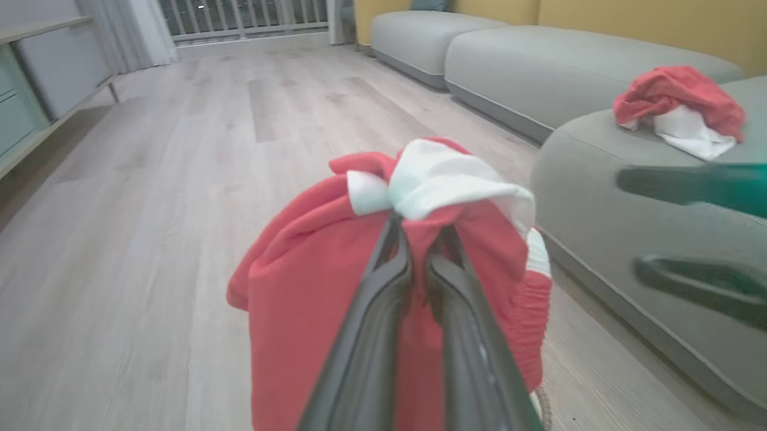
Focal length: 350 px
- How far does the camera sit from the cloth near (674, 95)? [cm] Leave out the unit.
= 55.0
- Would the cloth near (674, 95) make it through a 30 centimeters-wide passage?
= Yes
